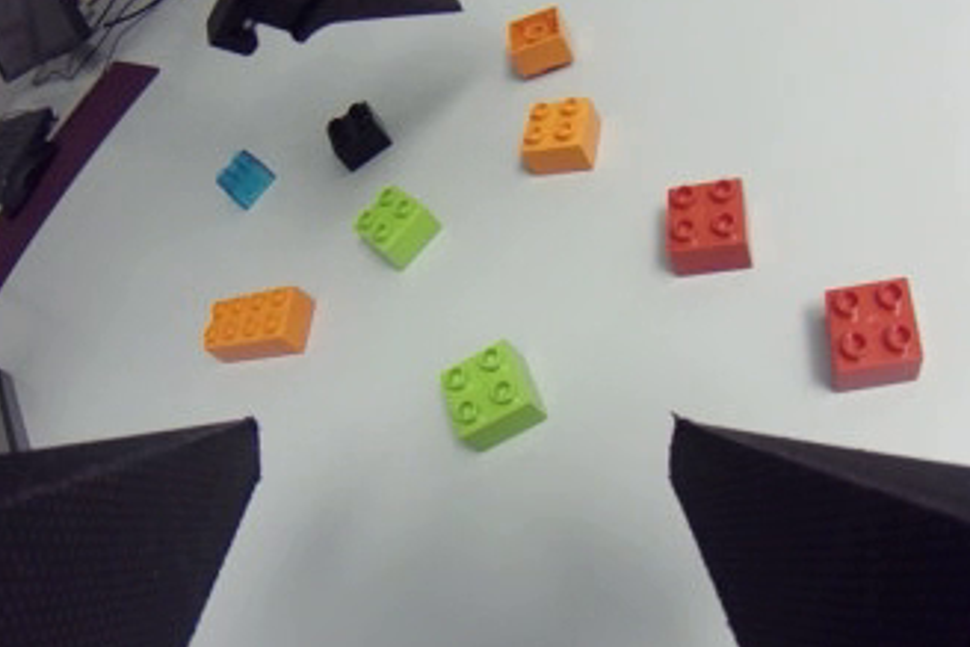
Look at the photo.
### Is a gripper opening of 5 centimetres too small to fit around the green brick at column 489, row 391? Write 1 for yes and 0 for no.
0

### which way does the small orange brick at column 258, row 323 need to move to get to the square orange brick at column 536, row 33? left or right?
right

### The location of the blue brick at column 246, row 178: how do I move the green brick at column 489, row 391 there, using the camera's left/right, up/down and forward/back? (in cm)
16 to the left / 11 up / 18 forward

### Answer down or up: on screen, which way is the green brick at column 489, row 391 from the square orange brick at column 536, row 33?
down

